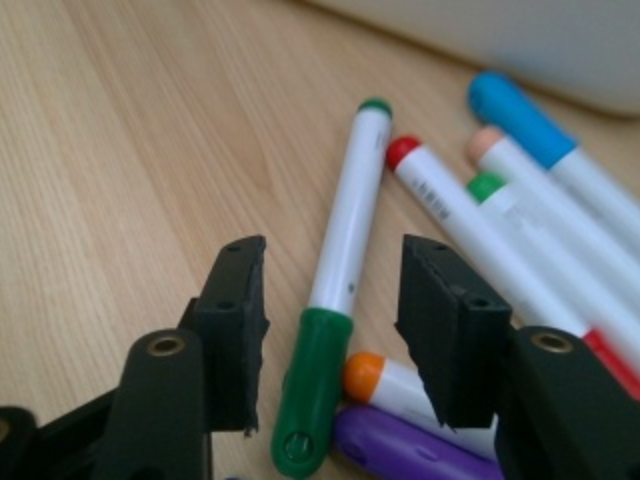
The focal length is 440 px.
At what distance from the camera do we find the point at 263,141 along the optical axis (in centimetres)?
17.6

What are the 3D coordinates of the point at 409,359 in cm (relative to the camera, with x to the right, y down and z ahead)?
(2.9, 4.0, 14.7)

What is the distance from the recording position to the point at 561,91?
0.183 m

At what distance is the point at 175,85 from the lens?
183 millimetres

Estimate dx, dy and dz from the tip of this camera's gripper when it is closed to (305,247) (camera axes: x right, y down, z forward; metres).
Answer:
(-0.008, -0.004, 0.047)

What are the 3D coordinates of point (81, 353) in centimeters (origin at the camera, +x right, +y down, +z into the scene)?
(-7.9, 3.7, 13.8)

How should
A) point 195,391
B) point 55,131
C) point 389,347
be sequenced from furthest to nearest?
point 55,131
point 389,347
point 195,391

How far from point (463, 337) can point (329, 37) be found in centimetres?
16.9

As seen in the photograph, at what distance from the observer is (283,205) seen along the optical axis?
165mm

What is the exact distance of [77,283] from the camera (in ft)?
0.482

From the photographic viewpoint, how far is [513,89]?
17.4cm

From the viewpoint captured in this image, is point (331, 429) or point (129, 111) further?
point (129, 111)

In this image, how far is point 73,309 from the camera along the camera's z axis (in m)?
0.144

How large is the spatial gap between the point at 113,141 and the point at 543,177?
0.165 metres

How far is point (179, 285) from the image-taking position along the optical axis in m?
0.150

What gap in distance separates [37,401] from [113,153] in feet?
0.306

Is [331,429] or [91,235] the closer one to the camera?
[331,429]

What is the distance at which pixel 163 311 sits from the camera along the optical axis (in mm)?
146

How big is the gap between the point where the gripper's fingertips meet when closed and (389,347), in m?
0.050

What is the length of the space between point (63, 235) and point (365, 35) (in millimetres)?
155

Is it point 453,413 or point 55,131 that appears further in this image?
point 55,131

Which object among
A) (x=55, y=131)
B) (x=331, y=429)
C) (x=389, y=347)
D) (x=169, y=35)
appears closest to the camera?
(x=331, y=429)

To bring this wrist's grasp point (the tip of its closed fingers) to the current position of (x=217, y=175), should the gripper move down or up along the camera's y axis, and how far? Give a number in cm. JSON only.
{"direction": "up", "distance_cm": 3.2}

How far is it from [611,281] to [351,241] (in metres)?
0.087

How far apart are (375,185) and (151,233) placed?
84 millimetres

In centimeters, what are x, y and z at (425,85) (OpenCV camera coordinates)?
(4.6, -6.8, 19.3)

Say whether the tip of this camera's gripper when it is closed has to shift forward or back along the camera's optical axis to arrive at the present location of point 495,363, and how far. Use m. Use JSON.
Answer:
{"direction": "back", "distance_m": 0.039}
